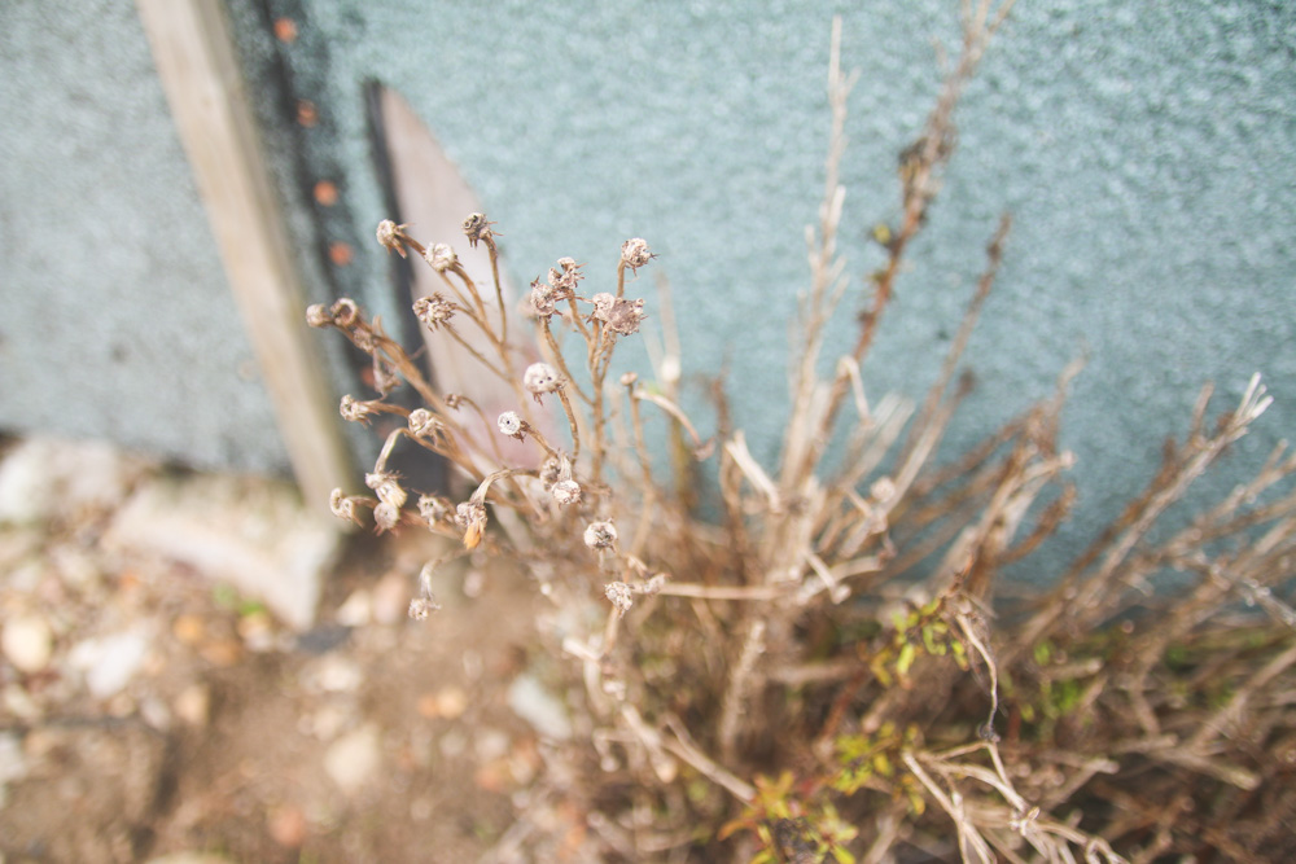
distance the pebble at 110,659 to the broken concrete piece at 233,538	0.133m
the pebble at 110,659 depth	0.725m
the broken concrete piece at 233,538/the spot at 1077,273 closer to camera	the spot at 1077,273
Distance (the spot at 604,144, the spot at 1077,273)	0.309m
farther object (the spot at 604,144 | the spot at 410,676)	the spot at 410,676
